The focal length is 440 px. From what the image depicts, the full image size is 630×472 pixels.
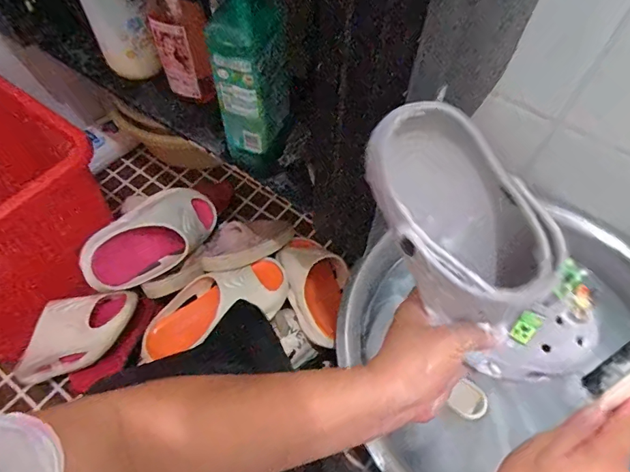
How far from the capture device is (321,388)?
1.027 feet

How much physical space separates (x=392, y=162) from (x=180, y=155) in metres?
0.816

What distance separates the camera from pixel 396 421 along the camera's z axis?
0.319 metres

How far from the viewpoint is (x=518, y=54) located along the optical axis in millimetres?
699

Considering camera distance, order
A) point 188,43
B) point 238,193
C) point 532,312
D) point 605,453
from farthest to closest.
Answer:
point 238,193, point 188,43, point 532,312, point 605,453

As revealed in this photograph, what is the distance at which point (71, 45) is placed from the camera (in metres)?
0.705

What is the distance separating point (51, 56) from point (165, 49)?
10.84 inches

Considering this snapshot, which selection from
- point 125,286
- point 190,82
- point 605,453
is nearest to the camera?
point 605,453

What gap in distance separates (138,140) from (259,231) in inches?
15.20

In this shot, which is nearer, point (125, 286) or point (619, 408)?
point (619, 408)

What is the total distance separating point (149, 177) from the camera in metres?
1.069

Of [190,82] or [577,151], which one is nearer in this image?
[190,82]

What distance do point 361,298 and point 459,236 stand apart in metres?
0.403

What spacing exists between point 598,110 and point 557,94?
0.225 ft

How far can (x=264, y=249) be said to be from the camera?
32.66 inches

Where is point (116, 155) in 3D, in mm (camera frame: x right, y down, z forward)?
(-471, -190, 1045)

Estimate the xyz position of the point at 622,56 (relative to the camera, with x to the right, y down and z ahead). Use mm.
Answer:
(446, -260, 632)

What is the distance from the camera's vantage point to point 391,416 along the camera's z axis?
31.7cm

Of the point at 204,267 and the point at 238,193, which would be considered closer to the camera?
the point at 204,267

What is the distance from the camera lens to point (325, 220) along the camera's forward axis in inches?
39.59

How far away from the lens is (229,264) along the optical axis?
77.5cm

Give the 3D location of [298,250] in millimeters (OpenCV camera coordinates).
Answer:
(-34, 30, 891)

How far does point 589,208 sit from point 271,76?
2.105ft
